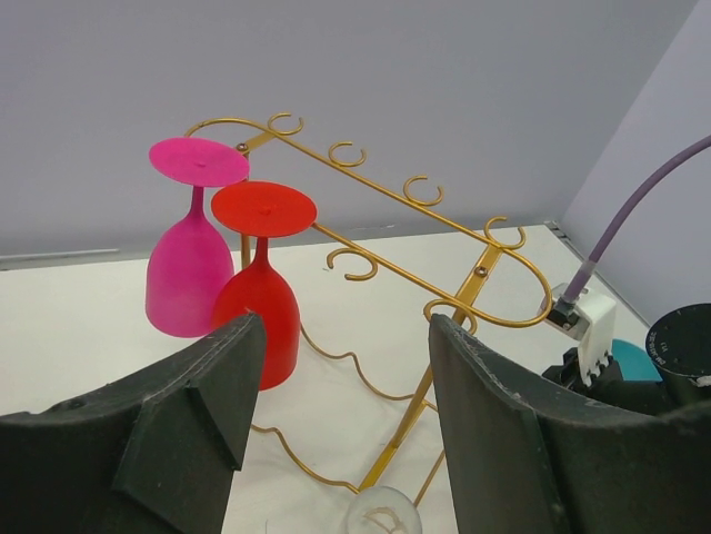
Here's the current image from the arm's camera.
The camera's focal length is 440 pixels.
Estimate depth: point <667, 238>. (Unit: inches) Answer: approximately 33.3 in
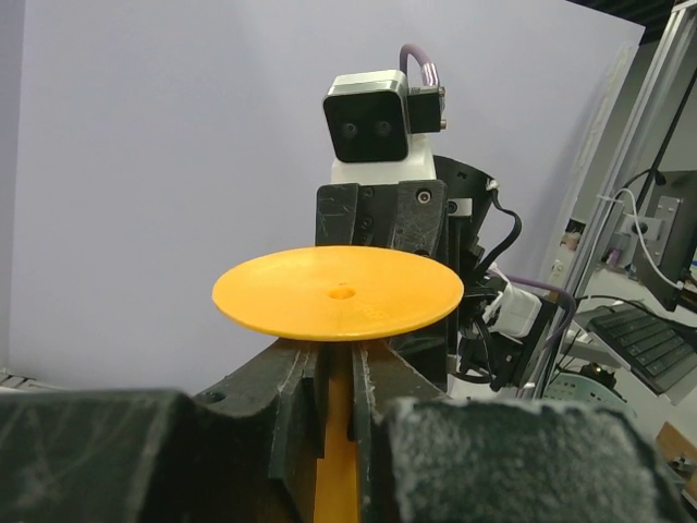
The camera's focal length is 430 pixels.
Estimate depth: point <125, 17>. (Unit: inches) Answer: approximately 27.6 in
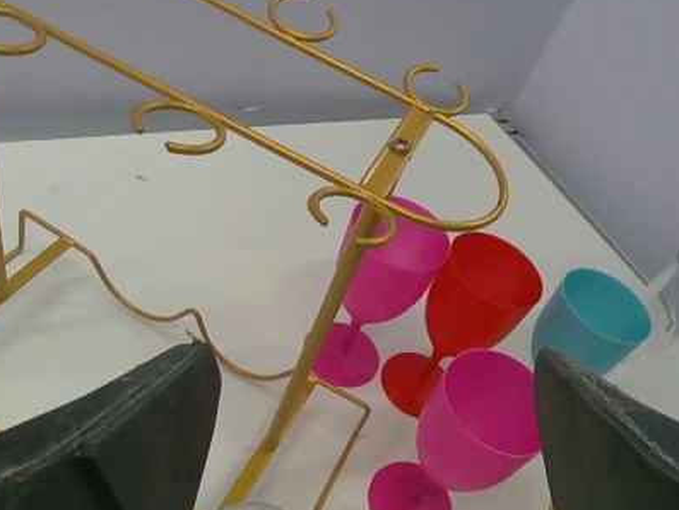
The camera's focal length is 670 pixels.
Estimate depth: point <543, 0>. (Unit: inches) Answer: approximately 37.6 in
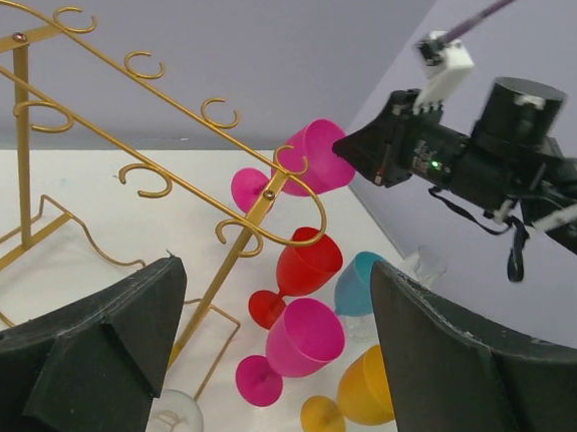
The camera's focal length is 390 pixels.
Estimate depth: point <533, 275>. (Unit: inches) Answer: approximately 31.0 in
